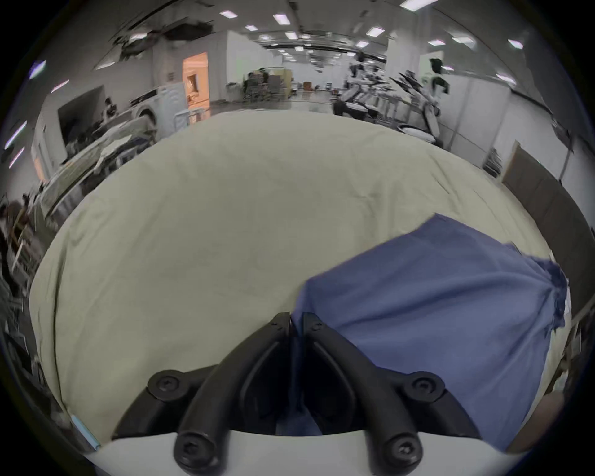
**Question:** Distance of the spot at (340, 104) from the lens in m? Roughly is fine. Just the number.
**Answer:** 2.8

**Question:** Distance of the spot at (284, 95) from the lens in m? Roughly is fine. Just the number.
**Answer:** 5.3

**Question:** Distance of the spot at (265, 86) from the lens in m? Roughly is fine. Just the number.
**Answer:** 4.5

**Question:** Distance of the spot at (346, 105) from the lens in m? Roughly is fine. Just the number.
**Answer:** 2.8

